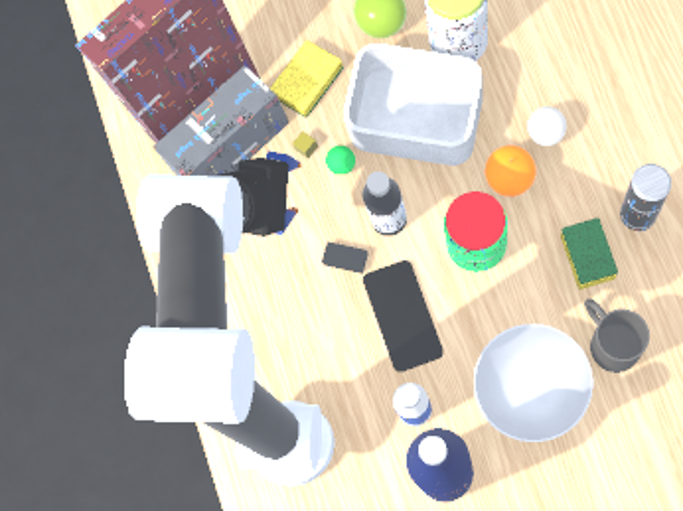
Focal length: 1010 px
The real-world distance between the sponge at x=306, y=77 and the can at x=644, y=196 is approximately two feet.
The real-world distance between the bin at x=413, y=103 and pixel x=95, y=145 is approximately four feet.
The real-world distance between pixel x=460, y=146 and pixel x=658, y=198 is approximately one foot.
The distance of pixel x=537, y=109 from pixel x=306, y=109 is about one foot.
